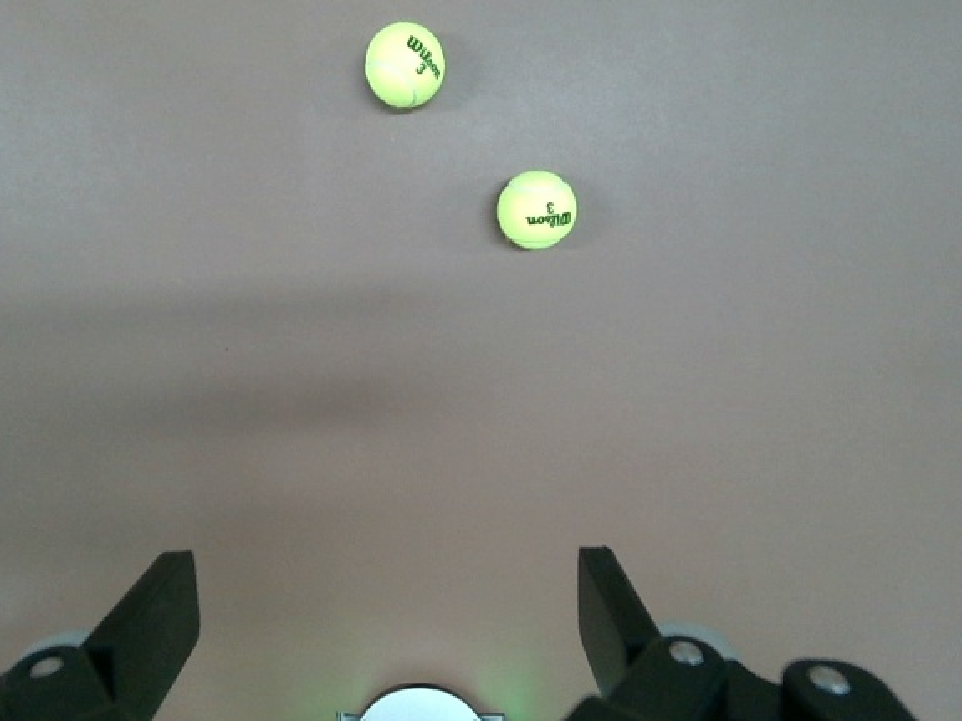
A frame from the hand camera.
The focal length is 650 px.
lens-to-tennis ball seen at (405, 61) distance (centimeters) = 52
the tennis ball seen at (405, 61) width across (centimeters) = 7
